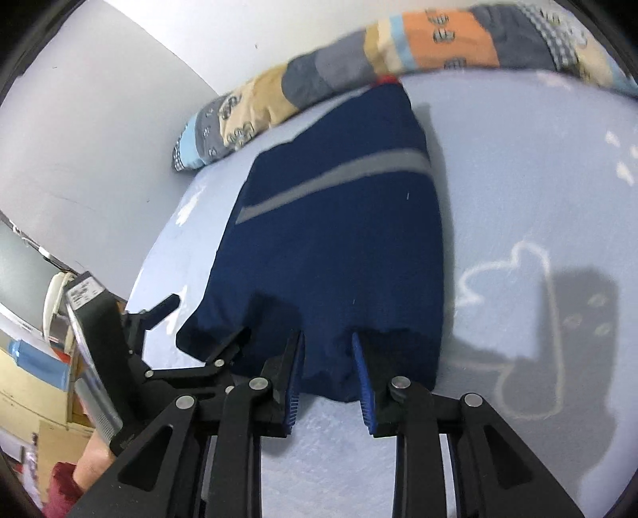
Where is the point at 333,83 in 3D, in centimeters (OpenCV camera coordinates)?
(2.4, -43.7, 44.4)

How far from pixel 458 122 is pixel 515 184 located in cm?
13.9

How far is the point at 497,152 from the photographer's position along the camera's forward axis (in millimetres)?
197

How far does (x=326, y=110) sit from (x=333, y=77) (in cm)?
8.7

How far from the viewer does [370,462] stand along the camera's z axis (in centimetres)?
14.7

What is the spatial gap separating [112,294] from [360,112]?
890mm

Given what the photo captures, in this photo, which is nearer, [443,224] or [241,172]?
[443,224]

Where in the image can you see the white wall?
[120, 120]

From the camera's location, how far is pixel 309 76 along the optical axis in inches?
17.41

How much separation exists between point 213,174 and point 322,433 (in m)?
0.765

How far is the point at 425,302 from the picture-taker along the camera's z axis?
6.11 inches

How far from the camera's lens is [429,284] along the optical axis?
160 millimetres

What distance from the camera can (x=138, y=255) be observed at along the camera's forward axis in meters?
0.701

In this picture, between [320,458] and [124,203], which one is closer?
[320,458]

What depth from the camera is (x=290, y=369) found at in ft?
0.297

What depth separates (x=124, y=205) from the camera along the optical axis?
645mm

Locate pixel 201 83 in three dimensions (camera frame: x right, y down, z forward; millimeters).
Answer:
(-615, -956, 843)

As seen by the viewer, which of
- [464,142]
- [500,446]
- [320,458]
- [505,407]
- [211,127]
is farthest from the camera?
[211,127]
